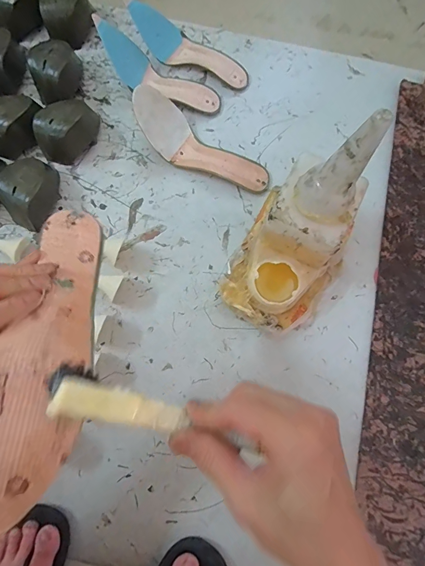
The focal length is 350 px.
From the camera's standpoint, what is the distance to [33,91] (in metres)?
0.645

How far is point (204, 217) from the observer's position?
571mm

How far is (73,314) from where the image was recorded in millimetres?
253

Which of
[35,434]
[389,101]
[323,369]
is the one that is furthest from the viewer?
[389,101]

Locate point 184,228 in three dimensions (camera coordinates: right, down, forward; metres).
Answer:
(-0.046, -0.090, 0.566)

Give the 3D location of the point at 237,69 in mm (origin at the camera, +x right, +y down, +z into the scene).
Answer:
(45, -391, 635)

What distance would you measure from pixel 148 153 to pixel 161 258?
0.195 metres

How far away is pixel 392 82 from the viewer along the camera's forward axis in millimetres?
640

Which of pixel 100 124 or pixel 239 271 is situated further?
pixel 100 124

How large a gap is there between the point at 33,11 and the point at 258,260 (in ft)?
2.035

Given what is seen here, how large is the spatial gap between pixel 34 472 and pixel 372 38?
2.837ft

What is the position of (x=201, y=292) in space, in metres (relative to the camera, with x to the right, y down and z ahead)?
(-0.017, 0.014, 0.541)

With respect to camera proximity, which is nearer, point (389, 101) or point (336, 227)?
point (336, 227)

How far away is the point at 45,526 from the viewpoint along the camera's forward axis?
0.439 m

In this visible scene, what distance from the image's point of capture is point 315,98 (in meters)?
0.636

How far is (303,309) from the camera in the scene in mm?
531

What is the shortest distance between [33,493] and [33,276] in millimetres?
147

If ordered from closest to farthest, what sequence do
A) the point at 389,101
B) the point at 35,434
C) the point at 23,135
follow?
the point at 35,434
the point at 23,135
the point at 389,101

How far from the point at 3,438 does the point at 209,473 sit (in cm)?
12.6

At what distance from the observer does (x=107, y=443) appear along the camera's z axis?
0.481 meters

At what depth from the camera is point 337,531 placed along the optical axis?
0.190 m

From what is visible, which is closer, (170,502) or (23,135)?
(170,502)

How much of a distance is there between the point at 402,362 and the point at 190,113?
54.3cm
